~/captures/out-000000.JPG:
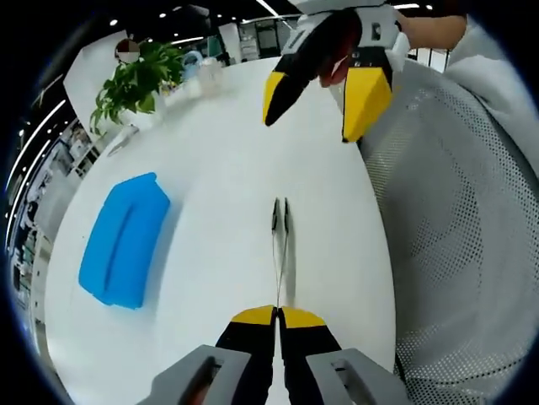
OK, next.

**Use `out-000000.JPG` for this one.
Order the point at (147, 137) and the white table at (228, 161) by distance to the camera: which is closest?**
the white table at (228, 161)

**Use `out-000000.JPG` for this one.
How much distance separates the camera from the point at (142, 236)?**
16.3 centimetres, roughly.

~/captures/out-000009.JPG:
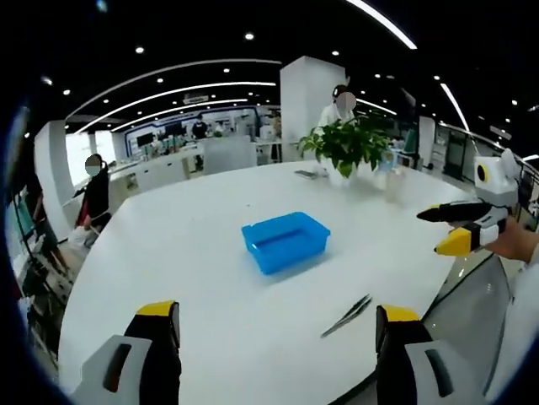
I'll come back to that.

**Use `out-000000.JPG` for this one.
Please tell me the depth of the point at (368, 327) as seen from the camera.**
It's 11.7 centimetres away.

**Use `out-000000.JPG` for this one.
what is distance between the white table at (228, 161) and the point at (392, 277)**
I get 25.9 centimetres.

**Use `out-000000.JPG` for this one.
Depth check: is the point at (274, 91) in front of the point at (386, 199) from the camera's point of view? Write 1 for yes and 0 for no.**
1

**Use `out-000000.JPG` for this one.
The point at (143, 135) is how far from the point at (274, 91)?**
Somewhere around 59.4 centimetres.

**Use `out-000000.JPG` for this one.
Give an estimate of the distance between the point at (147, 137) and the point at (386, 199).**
It's about 63.5 centimetres.

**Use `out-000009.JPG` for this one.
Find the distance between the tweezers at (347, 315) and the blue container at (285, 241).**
Around 23.8 centimetres, point to point.

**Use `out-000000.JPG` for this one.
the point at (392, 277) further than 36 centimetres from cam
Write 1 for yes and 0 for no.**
0

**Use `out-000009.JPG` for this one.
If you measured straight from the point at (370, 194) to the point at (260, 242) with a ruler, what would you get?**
approx 54.1 centimetres

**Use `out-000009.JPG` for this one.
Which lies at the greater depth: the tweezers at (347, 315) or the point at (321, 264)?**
The point at (321, 264) is further.

